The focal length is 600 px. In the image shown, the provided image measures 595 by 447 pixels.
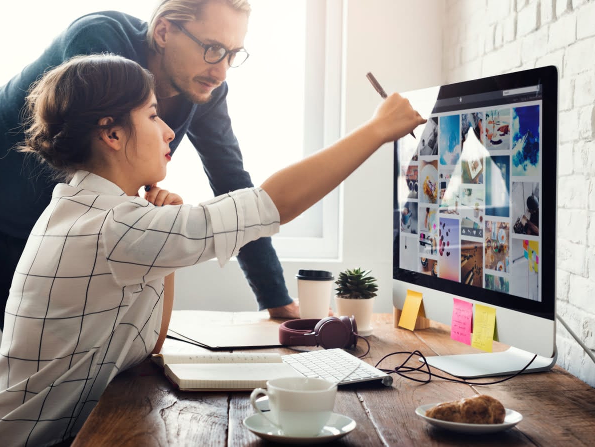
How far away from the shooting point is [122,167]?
1.12 m

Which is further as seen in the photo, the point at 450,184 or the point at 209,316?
the point at 209,316

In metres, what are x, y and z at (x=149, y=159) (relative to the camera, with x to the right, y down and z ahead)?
(-0.28, -0.12, 1.14)

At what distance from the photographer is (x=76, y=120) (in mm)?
1073

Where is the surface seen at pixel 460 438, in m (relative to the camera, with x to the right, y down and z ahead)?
(0.21, 0.28, 0.77)

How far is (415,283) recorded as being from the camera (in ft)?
4.44

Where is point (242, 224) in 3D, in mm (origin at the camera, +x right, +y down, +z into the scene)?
(-89, 1, 972)

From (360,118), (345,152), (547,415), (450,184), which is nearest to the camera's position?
(547,415)

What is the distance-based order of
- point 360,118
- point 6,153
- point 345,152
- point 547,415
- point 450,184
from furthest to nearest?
point 360,118, point 6,153, point 450,184, point 345,152, point 547,415

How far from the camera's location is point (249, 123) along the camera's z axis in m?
2.51

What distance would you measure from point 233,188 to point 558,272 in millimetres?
957

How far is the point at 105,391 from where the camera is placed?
950 millimetres

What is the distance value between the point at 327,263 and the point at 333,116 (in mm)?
587

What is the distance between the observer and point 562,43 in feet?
4.52

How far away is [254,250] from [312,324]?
0.46 m

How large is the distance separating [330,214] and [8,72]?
4.61ft

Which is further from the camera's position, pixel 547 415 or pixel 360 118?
pixel 360 118

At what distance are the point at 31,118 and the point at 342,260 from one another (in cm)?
123

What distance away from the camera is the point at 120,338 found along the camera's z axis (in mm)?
1044

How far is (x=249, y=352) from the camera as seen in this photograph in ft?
4.20

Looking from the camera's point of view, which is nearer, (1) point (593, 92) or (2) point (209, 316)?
(1) point (593, 92)

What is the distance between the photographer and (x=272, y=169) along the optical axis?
2.51m

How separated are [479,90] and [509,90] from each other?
0.25 feet
